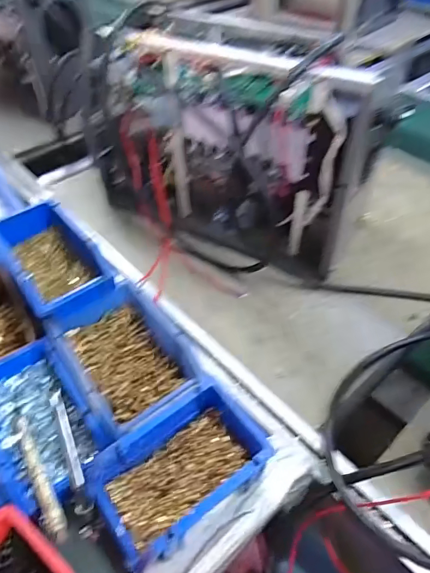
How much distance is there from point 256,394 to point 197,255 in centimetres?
27.1

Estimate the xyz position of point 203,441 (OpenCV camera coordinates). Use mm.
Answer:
(-12, 165, 444)

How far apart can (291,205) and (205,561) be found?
474 millimetres

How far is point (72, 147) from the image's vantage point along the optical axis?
97.8cm

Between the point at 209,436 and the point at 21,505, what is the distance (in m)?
0.189

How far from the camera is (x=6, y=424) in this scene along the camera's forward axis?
44.7 cm

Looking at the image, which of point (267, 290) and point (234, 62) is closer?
point (234, 62)

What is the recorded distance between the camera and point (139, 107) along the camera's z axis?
0.668m

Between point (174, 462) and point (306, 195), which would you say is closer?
point (174, 462)

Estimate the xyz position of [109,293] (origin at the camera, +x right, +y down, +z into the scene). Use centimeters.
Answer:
(-13.5, 0.9, 53.4)

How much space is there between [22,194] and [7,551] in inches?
26.04

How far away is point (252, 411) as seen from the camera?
52.6 centimetres

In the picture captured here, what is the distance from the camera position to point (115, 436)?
0.421m

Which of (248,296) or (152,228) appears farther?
(152,228)

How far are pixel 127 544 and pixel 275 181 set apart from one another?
0.497 metres

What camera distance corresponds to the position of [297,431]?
0.507 meters

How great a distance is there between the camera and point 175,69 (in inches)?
23.50

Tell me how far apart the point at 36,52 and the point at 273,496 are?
1025 millimetres

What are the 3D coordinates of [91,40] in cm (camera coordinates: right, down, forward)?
(-18.4, -36.6, 62.2)

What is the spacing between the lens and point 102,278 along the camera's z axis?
508 mm

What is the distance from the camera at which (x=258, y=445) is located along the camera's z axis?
1.325ft

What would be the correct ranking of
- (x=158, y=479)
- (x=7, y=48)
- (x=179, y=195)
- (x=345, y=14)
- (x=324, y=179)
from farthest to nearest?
(x=345, y=14), (x=7, y=48), (x=179, y=195), (x=324, y=179), (x=158, y=479)

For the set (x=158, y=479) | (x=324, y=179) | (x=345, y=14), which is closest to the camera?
(x=158, y=479)
